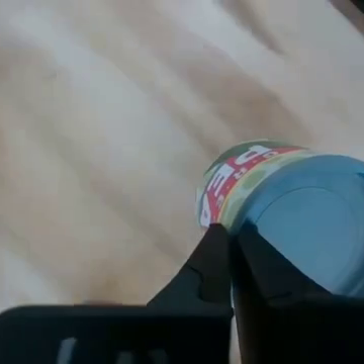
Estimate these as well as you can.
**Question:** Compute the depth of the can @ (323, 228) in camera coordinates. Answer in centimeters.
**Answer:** 11.7 centimeters.

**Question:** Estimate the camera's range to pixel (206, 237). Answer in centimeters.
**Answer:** 9.2 centimeters.

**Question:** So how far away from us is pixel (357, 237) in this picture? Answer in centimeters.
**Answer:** 11.9 centimeters.

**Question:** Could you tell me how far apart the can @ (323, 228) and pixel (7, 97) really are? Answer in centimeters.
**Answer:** 19.9 centimeters.

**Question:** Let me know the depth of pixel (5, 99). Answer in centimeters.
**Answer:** 21.0 centimeters.

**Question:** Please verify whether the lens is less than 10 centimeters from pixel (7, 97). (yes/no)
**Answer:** No.

